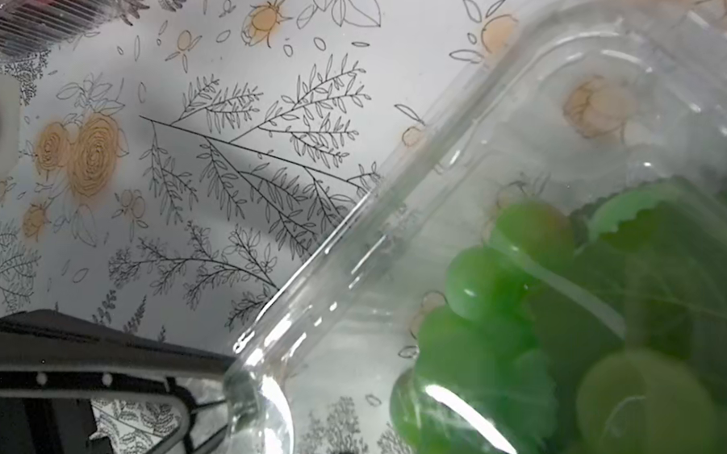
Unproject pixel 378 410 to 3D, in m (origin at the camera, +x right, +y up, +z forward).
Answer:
(0.004, -0.055, 0.182)

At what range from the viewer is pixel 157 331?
0.23m

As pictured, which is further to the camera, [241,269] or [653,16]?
[241,269]

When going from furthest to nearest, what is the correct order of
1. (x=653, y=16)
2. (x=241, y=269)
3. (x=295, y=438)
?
1. (x=241, y=269)
2. (x=295, y=438)
3. (x=653, y=16)

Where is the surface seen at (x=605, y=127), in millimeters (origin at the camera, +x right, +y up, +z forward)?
(69, 28, 162)

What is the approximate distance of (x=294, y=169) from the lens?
0.21 m

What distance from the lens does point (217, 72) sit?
235 millimetres

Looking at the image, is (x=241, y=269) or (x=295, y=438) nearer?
(x=295, y=438)

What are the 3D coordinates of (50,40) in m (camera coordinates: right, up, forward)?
(-0.180, 0.099, 0.289)

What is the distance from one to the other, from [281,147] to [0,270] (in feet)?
0.67

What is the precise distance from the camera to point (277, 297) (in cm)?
20.7

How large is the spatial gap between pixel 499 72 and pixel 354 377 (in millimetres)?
106

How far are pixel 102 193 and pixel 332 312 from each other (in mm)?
145

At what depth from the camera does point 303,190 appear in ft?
0.68

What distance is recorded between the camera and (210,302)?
0.22 meters

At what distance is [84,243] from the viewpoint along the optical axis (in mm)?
266

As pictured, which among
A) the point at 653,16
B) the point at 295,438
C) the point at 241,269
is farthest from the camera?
the point at 241,269

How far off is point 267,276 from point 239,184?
39mm

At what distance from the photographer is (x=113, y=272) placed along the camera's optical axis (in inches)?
9.96

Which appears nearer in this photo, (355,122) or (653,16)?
(653,16)

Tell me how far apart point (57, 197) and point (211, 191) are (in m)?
0.12

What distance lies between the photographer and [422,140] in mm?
186
